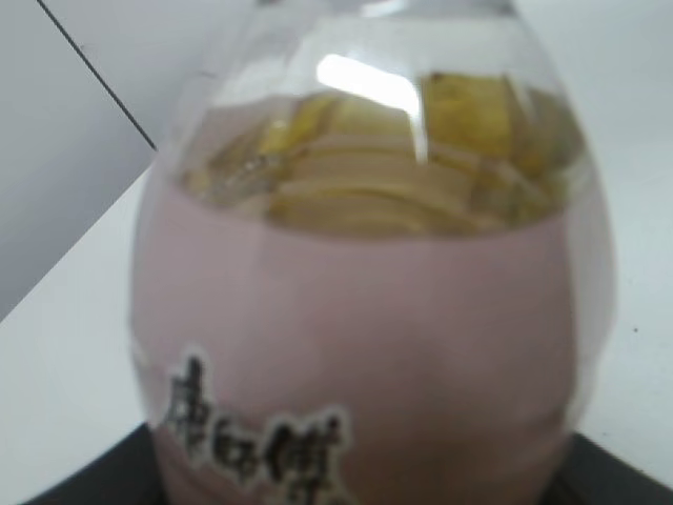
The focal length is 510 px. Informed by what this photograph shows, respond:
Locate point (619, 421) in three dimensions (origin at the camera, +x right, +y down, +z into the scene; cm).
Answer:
(8.3, 5.4, 15.5)

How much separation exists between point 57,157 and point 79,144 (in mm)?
18

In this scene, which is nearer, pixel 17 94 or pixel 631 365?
pixel 631 365

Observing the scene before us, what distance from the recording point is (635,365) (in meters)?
0.16

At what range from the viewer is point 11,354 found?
0.25 m

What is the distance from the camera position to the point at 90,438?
0.20 metres

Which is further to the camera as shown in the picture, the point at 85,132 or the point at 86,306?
the point at 85,132

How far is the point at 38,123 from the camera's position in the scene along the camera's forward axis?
1.182 feet

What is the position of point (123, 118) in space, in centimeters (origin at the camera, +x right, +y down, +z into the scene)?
(-16.9, -9.3, 40.6)

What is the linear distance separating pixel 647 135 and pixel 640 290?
0.277 ft

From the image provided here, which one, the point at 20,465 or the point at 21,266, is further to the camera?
the point at 21,266

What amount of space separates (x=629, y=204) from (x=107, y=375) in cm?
22.6

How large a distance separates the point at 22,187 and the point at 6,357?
0.16 metres

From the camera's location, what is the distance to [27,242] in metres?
0.37

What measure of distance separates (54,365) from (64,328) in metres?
0.02

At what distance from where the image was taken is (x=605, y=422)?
15.5cm

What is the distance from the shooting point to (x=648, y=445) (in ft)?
0.49

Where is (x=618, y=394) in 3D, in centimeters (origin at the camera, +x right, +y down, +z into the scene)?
(8.6, 4.8, 16.0)

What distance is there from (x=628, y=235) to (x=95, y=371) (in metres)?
0.23

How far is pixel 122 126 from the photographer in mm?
408

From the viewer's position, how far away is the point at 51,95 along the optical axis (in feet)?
1.19

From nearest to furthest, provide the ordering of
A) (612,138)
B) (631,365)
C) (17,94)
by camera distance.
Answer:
(631,365), (612,138), (17,94)

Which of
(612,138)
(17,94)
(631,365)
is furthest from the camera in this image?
(17,94)
